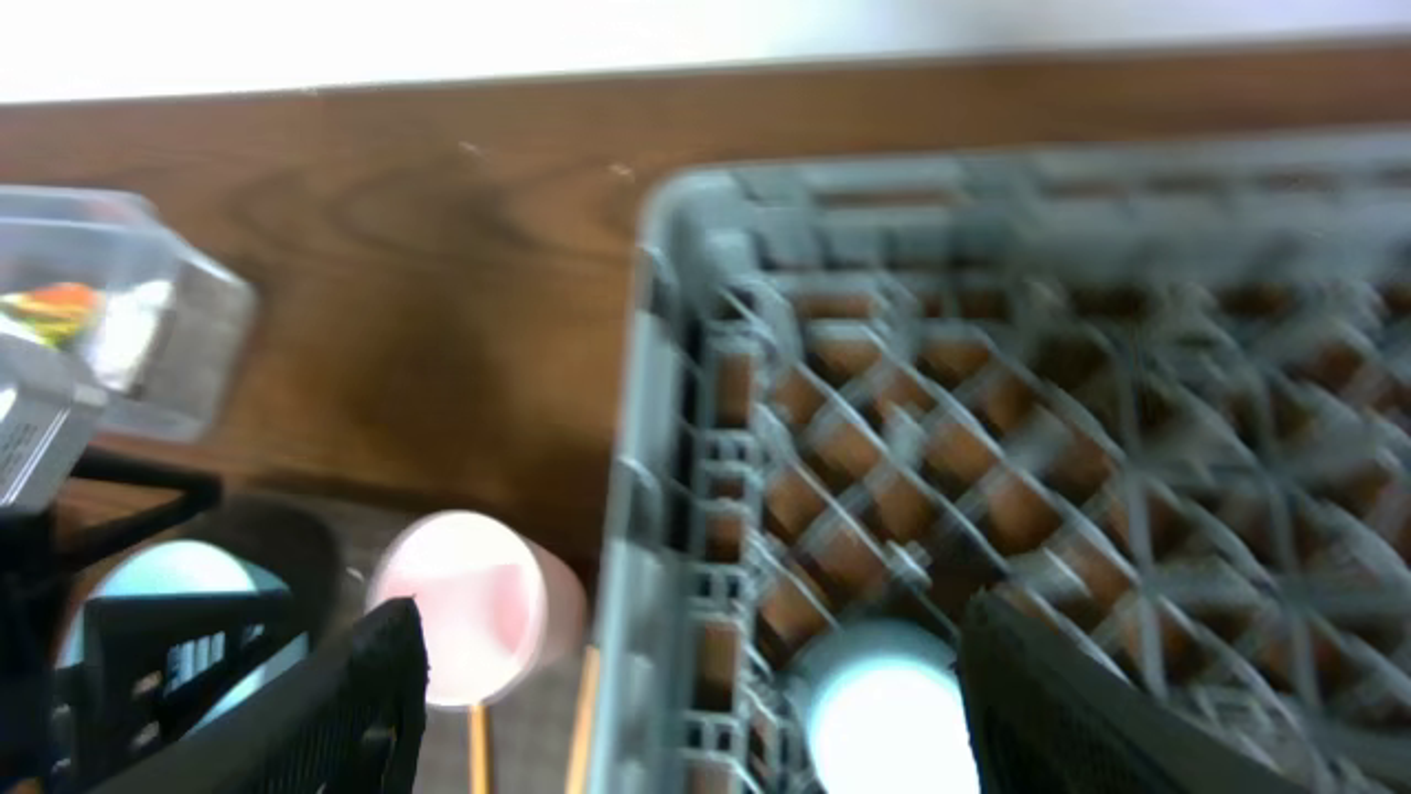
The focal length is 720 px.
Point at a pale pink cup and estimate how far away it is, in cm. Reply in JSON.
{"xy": [497, 592], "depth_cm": 33.1}
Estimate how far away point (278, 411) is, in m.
0.45
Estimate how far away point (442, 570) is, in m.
0.32
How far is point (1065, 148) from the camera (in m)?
0.38
